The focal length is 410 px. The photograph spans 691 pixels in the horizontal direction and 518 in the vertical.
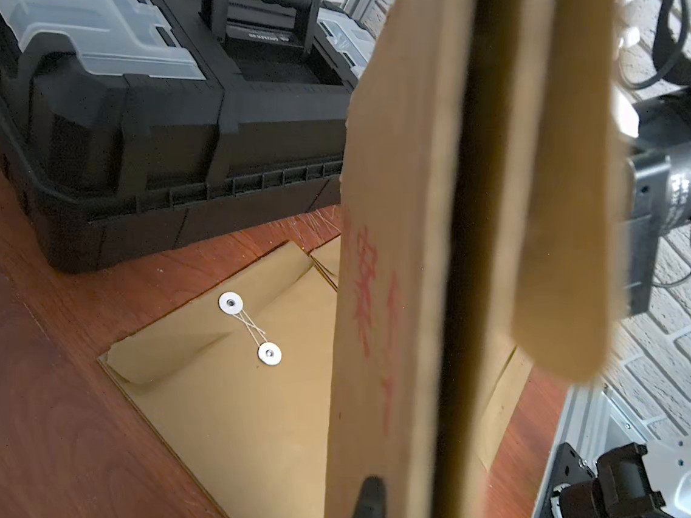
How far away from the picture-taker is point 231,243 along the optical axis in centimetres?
47.9

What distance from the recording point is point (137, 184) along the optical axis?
31.5cm

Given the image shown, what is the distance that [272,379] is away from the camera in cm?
41.4

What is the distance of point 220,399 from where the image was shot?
381 mm

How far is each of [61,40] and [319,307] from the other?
314 millimetres

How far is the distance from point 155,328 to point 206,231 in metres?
0.104

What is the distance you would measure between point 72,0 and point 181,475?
13.03 inches

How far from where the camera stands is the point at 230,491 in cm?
34.5

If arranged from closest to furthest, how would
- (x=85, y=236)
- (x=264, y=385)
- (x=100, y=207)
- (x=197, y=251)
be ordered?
(x=100, y=207), (x=85, y=236), (x=264, y=385), (x=197, y=251)

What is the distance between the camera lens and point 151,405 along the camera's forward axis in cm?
35.3

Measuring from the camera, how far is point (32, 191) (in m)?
0.302

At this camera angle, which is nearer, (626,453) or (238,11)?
(238,11)

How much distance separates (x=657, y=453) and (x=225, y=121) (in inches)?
20.36

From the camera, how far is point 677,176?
0.154 m

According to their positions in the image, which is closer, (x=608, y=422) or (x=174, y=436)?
(x=174, y=436)

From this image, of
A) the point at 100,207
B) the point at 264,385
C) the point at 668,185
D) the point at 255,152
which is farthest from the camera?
the point at 264,385

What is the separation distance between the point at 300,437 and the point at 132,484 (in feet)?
0.447

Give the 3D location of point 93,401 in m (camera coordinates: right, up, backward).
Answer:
(-0.191, -0.103, -0.339)

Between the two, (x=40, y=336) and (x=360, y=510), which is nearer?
(x=360, y=510)

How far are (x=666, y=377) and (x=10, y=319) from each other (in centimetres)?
87.6

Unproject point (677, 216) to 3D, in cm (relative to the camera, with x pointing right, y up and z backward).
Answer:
(14.2, 1.7, -16.0)

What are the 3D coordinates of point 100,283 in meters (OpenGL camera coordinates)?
(-0.214, -0.021, -0.390)

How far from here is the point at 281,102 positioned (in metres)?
0.366
